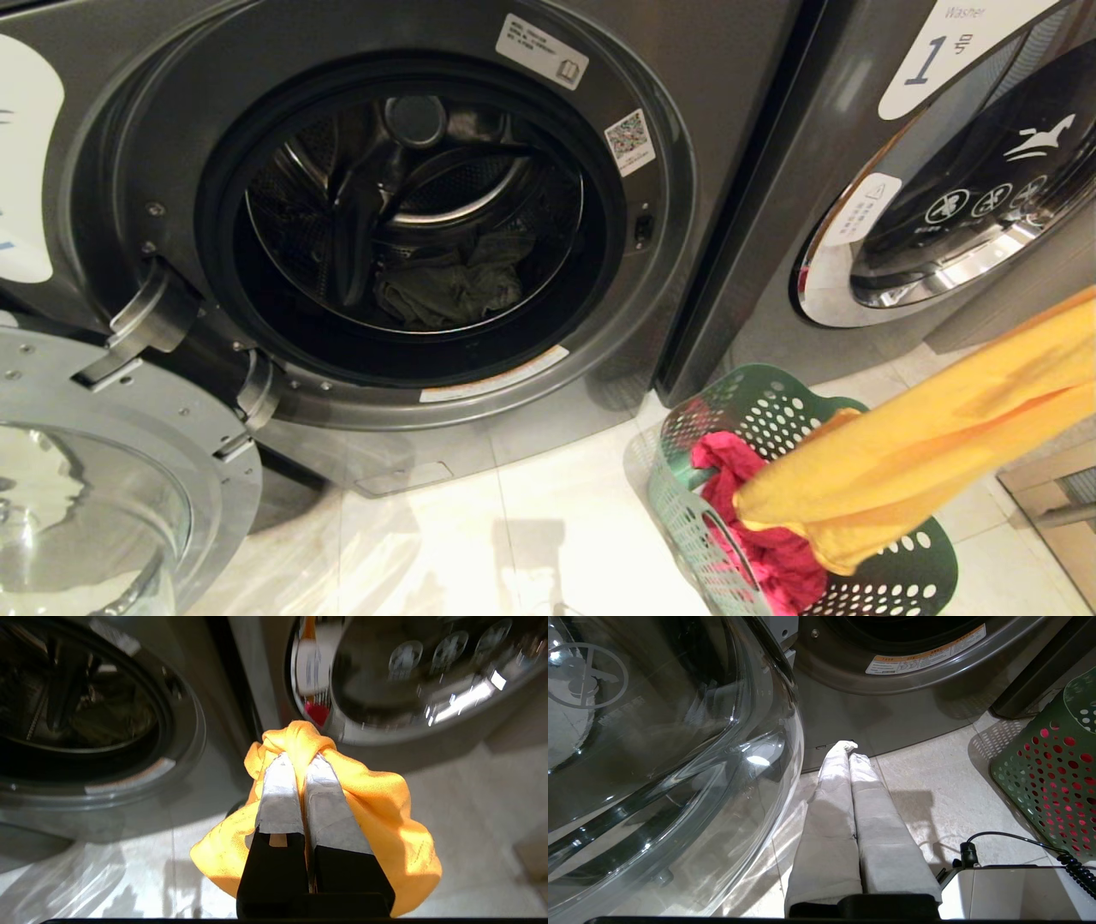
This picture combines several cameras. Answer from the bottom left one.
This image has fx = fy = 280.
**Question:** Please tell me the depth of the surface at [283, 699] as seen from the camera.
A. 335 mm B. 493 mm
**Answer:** B

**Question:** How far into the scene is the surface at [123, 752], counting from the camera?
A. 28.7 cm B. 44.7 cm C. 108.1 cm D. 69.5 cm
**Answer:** D

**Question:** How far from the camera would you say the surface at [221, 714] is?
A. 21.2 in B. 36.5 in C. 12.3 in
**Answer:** A

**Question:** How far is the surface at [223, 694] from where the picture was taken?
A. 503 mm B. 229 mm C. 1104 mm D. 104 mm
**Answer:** A

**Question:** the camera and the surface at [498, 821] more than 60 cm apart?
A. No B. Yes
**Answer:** B

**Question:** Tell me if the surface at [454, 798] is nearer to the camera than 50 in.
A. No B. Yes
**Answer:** B

